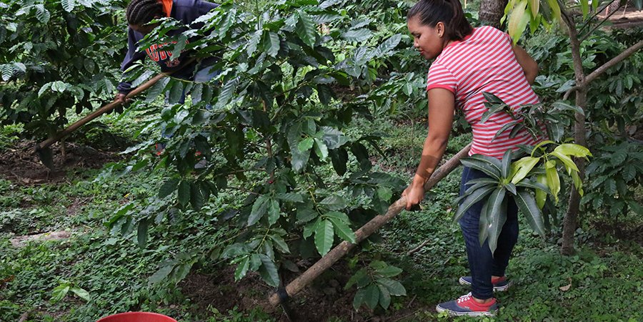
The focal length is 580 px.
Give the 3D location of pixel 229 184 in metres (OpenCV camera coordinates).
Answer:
(-0.74, 0.19, 4.64)

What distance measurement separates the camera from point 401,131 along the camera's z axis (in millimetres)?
5691

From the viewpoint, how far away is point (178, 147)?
8.62 ft

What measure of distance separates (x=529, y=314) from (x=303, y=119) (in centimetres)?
145

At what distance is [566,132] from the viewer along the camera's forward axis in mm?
3324

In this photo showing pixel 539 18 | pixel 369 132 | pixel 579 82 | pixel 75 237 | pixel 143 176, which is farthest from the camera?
pixel 369 132

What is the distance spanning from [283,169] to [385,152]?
9.03 ft

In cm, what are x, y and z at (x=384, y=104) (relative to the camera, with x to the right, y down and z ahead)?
(37, -33, 341)

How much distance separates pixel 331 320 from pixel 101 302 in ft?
3.93

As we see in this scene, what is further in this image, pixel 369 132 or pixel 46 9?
pixel 369 132

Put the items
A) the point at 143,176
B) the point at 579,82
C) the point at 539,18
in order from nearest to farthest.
the point at 539,18 < the point at 579,82 < the point at 143,176

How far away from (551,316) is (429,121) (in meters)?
1.18

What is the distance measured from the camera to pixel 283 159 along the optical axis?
276cm

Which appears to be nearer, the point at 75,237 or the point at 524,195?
the point at 524,195

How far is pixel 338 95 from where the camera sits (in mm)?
6910

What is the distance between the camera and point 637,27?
3.92m

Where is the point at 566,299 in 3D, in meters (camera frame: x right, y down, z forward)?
(1.24, 0.70, 2.91)

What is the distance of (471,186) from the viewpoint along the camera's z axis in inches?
96.0

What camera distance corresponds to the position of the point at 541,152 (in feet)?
7.68

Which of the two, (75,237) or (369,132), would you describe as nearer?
(75,237)

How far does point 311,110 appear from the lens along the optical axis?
8.38ft

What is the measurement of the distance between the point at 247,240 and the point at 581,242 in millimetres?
2088

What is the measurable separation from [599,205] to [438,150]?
47.2 inches
